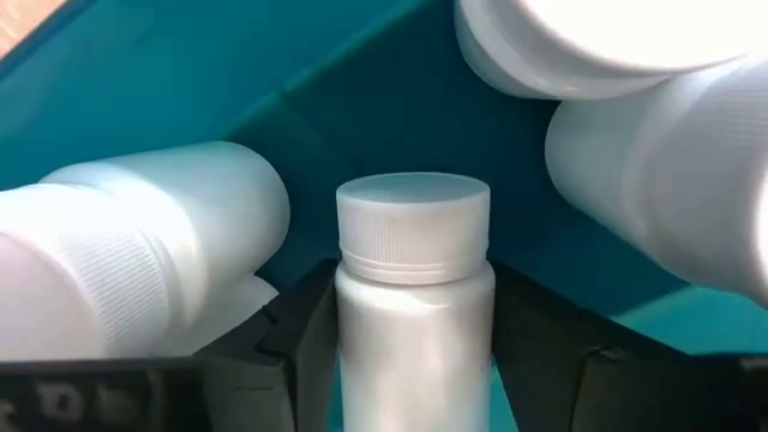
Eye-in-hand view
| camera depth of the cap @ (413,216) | 76 mm |
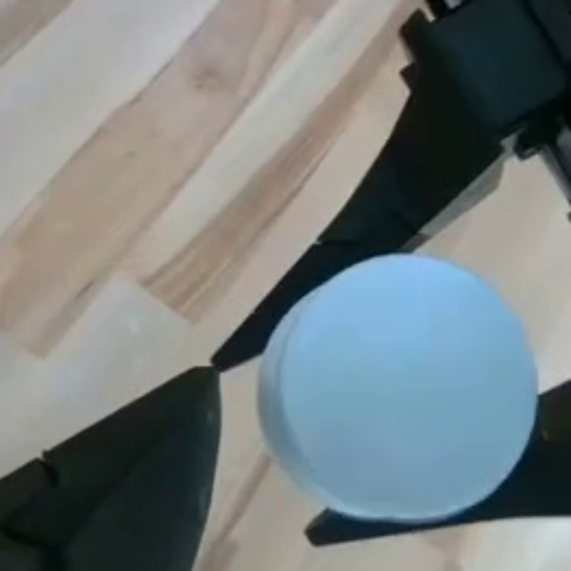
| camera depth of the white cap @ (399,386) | 96 mm |
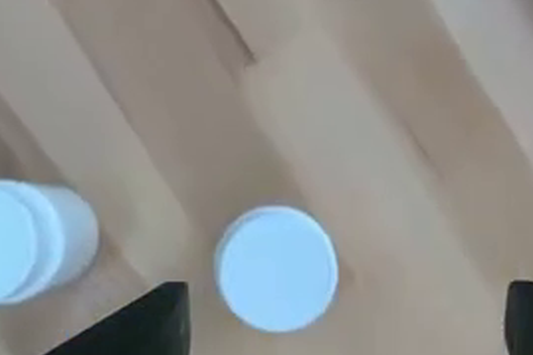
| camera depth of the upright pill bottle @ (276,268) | 190 mm |
